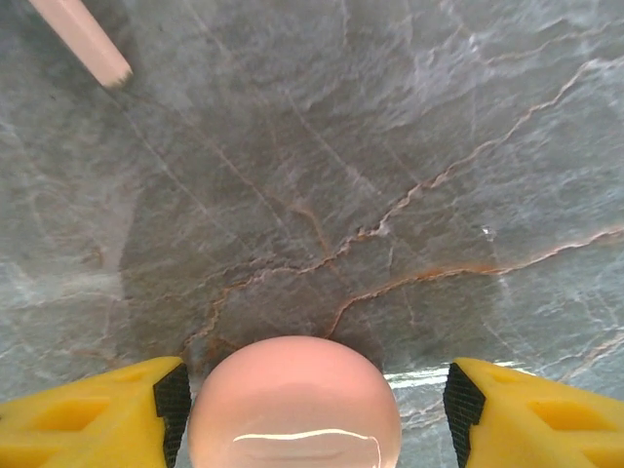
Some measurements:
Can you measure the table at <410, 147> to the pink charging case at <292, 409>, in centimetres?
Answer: 5.8 cm
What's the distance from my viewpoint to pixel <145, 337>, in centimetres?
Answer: 9.2 cm
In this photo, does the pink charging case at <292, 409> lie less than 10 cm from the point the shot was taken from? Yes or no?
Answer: yes
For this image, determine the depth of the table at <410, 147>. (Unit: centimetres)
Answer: 7.6 cm
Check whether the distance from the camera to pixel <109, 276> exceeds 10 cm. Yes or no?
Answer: no
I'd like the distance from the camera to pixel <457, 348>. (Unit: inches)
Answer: 3.8 in
